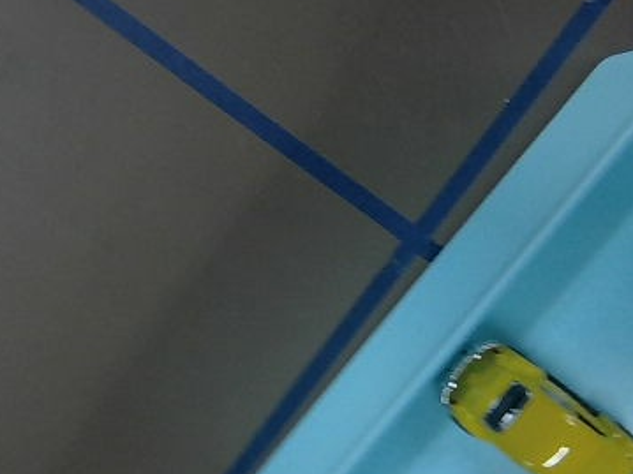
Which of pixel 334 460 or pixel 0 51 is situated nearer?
pixel 334 460

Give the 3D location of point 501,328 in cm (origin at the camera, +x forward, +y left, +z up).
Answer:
(41.1, -9.2, -4.6)

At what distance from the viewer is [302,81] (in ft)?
1.246

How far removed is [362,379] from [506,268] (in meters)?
0.104

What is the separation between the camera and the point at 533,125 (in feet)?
1.284

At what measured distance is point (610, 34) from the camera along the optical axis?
0.384 metres

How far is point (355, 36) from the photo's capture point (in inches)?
14.82

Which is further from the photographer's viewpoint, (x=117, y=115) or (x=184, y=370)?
(x=184, y=370)

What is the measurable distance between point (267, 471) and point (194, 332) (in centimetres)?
8.1

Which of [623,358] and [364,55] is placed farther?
[623,358]

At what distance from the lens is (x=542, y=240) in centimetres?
29.9

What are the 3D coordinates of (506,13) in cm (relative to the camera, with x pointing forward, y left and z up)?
(37.8, -8.7, 10.2)

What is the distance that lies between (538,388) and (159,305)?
18.6 centimetres

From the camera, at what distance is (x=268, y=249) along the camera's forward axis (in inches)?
15.61

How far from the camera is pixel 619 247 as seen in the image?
405 mm

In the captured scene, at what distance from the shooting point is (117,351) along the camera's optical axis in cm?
40.4

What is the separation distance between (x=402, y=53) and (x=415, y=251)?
0.094 metres
